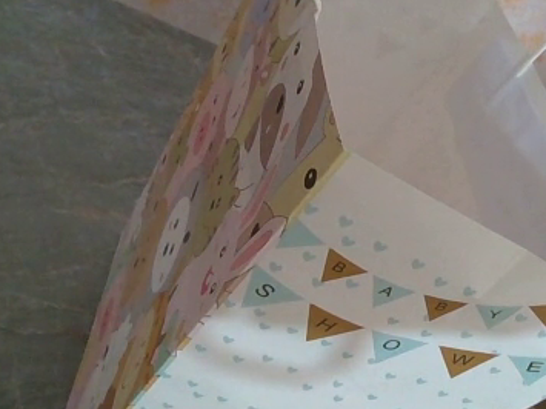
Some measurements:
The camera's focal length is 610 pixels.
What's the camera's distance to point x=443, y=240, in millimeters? 147 mm
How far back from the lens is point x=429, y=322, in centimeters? 16.7 cm
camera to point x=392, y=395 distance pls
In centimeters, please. 19.3 cm
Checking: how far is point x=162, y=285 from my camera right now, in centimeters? 23.7 cm
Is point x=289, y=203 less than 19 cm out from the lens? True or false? true
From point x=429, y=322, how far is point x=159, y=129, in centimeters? 42.3 cm
